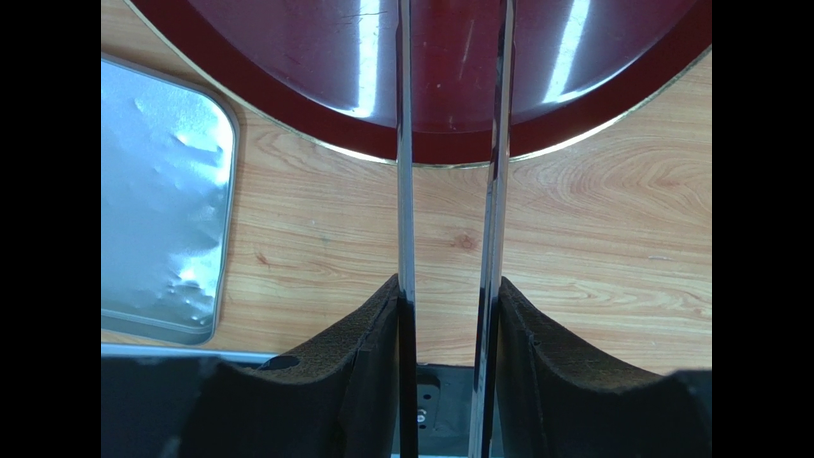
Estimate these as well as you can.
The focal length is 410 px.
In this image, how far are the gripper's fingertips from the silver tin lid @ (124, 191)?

About 212 millimetres from the silver tin lid @ (124, 191).

